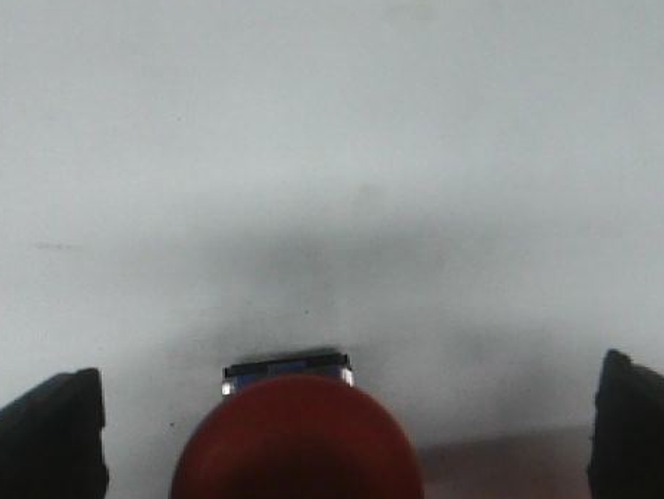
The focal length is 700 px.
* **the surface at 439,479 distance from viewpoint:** 0.184 m
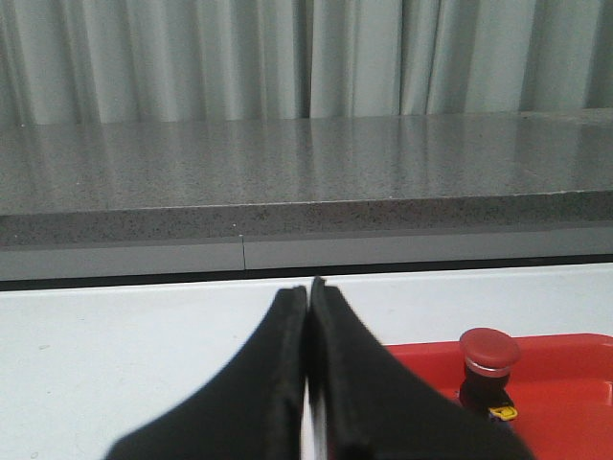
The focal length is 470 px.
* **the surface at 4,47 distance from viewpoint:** 1.050 m
